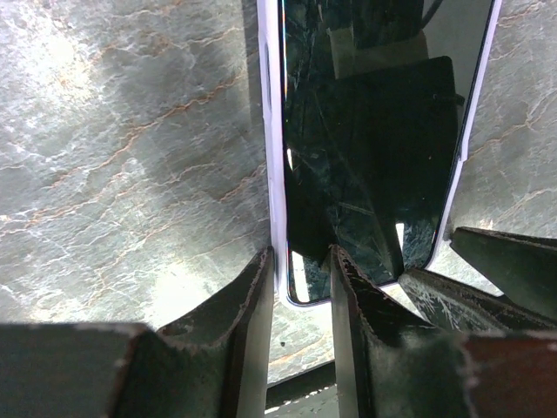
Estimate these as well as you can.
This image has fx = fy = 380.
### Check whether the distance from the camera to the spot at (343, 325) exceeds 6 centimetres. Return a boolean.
True

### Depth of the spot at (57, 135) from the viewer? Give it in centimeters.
11.2

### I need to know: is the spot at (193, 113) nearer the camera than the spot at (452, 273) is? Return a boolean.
True

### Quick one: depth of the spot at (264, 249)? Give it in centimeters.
14.2

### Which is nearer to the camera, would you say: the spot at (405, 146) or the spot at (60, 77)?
spot at (60, 77)

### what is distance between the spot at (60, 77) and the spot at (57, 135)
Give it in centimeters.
1.7

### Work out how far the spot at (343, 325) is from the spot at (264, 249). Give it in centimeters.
5.3

